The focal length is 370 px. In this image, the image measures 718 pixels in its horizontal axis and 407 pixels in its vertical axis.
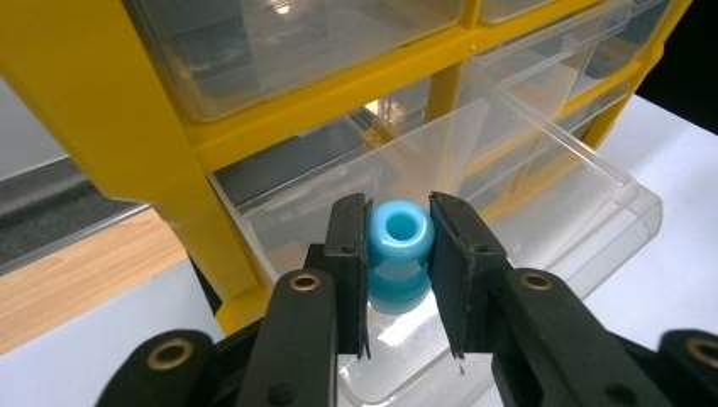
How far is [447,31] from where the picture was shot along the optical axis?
0.489 feet

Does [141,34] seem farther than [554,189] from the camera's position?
No

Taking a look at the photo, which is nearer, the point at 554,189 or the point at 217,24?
the point at 217,24

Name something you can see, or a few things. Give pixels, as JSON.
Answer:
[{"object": "pulled-out clear drawer", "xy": [544, 170]}, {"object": "small blue spool-shaped bead", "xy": [398, 255]}]

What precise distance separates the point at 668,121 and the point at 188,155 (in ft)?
1.82

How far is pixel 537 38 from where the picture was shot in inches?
6.83

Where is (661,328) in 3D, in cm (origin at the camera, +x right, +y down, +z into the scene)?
(24.0, 9.9, 29.0)

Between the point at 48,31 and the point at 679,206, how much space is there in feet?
1.59

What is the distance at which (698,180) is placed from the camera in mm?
387

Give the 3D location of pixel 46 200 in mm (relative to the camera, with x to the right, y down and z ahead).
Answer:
(-983, -9, 1146)

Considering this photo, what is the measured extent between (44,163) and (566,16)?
1.44 m

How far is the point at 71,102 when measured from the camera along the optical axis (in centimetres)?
7.4

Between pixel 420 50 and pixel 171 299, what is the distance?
10.93 inches

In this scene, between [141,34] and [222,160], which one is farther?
[222,160]

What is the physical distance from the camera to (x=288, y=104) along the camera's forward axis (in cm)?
11.9

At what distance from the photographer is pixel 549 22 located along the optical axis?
0.18m

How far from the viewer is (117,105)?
80mm

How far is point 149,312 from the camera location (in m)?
0.29
